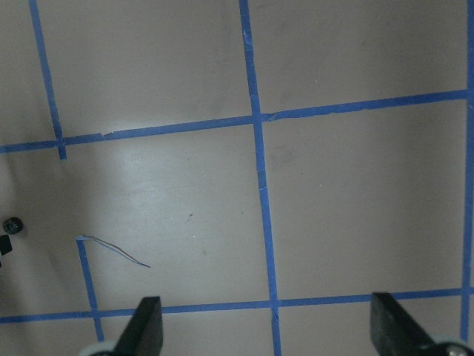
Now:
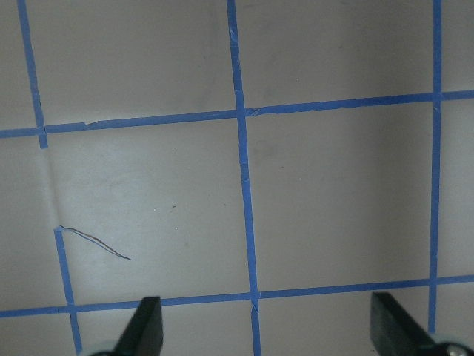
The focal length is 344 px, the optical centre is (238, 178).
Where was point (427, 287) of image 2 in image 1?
[459, 297]
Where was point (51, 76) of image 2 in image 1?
[66, 87]
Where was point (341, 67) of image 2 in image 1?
[364, 66]
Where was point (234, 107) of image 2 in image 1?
[250, 113]
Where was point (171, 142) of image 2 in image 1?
[186, 150]
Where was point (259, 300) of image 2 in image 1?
[279, 308]
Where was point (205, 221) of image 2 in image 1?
[223, 229]
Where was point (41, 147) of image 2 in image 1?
[61, 158]
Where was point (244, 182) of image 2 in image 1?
[261, 189]
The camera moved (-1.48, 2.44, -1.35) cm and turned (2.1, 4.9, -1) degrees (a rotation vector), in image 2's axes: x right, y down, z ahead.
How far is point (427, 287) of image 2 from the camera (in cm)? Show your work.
In image 1: (459, 297)
Lens distortion: small
Corrected for the turn = (459, 297) rotated by (-2.1, -4.9, 1) degrees = (420, 309)
Parallax in y = 309 − 287 = 22 px
Pixels from centre = 309 − 178 = 131 px
Depth = (focal length × move down − pixels from centre × move ahead) / parallax = (344 × 2.44 − 131 × (-1.35)) / 22 = (839.36 − (-176.85)) / 22 = 1016.21 / 22 = 46.2 cm
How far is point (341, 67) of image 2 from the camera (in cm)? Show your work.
In image 1: (364, 66)
Lens distortion: small
Corrected for the turn = (364, 66) rotated by (-2.1, -4.9, 1) degrees = (332, 84)
Parallax in y = 84 − 67 = 17 px
Pixels from centre = 84 − 178 = -94 px
Depth = (focal length × move down − pixels from centre × move ahead) / parallax = (344 × 2.44 − (-94) × (-1.35)) / 17 = (839.36 − 126.9) / 17 = 712.46 / 17 = 41.9 cm
